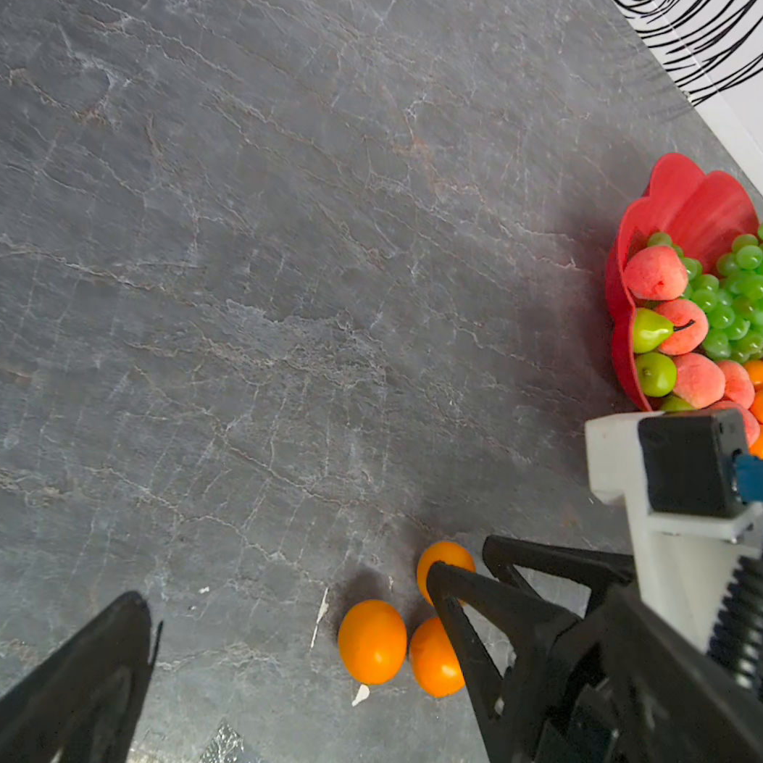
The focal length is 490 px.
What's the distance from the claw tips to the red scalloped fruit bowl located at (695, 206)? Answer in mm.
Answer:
444 millimeters in a straight line.
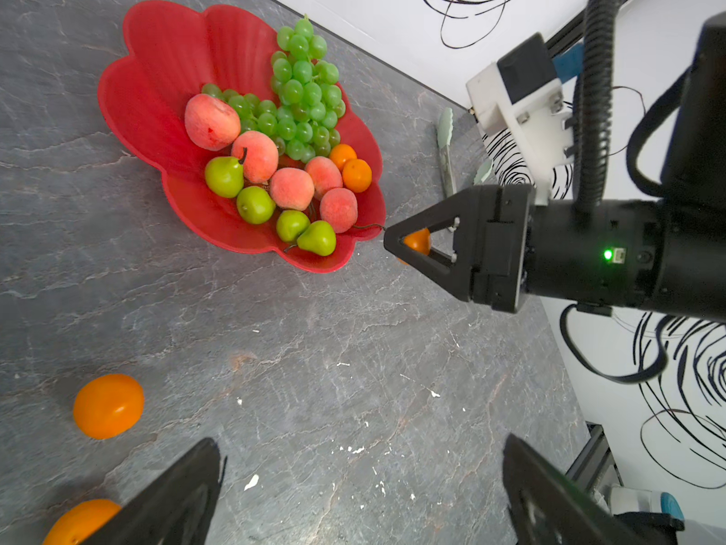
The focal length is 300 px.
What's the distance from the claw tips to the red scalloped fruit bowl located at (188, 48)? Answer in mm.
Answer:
330 millimeters in a straight line.
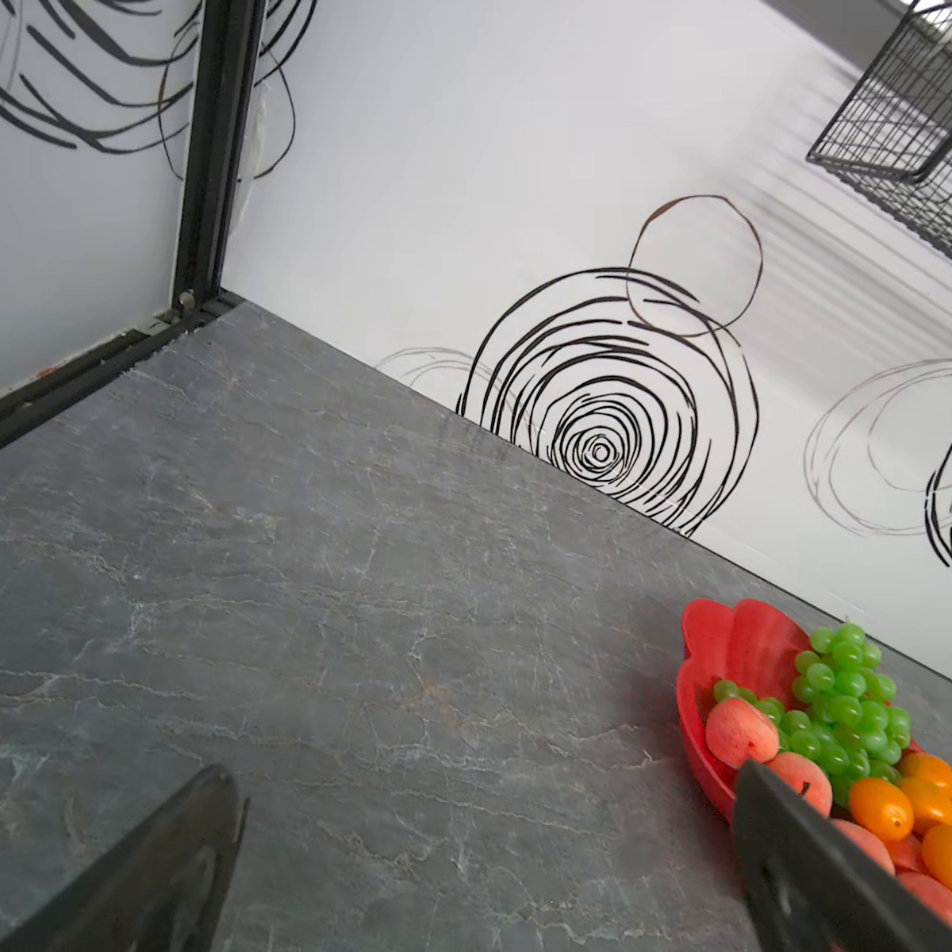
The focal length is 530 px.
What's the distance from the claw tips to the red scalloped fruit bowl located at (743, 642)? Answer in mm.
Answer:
396 millimeters in a straight line.
